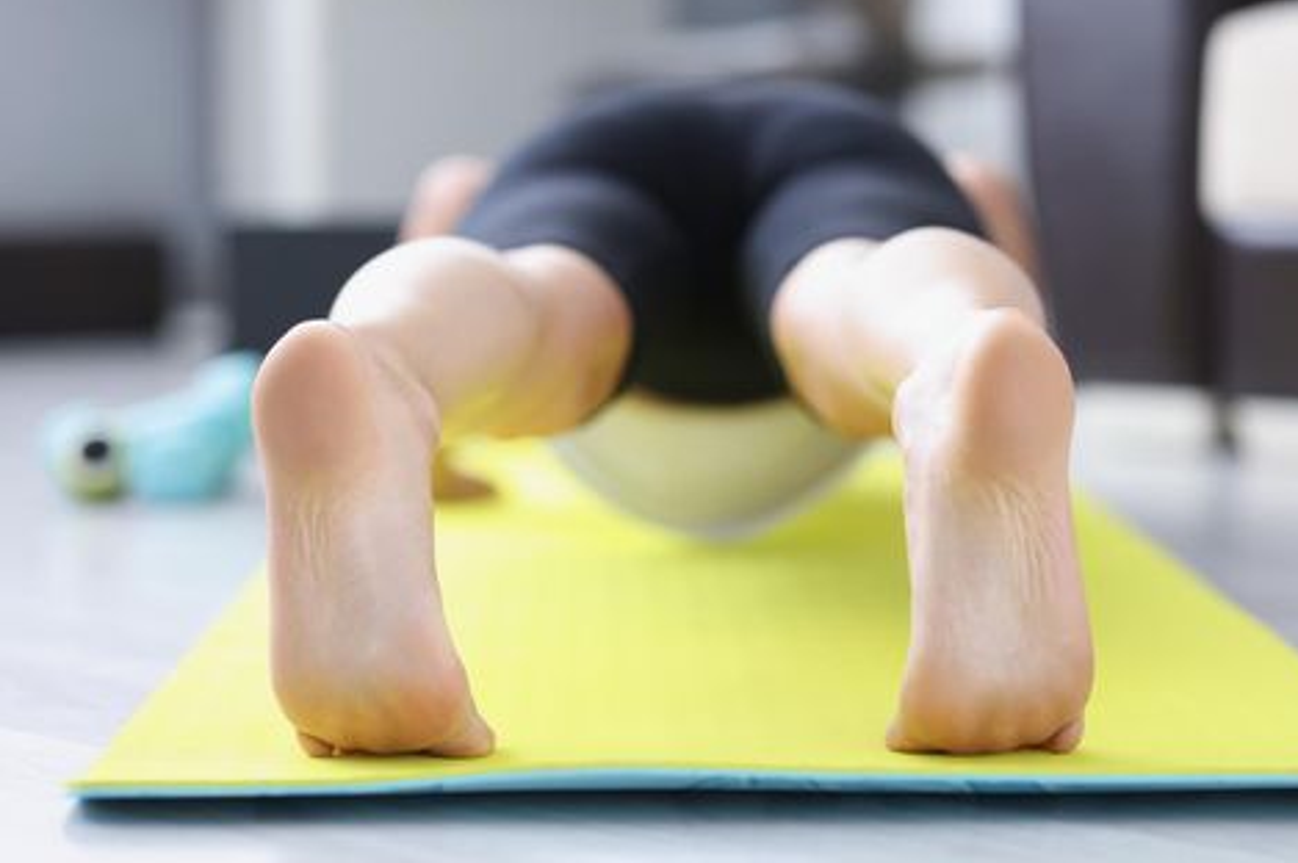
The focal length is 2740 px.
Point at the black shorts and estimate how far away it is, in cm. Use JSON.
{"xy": [715, 211], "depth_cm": 166.1}
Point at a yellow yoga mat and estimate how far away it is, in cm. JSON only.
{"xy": [762, 670], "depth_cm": 136.4}
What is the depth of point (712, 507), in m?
1.75
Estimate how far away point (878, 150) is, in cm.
162.1
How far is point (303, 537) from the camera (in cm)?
114.3
